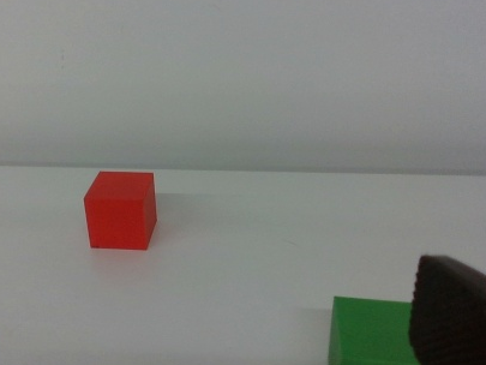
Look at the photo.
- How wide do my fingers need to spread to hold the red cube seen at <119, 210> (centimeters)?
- Approximately 6.0 centimeters.
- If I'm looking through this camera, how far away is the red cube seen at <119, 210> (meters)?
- Depth: 0.441 meters.
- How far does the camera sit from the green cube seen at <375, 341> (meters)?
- Roughly 0.282 meters from the viewpoint.
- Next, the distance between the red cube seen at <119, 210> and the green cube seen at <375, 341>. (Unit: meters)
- Roughly 0.225 meters.
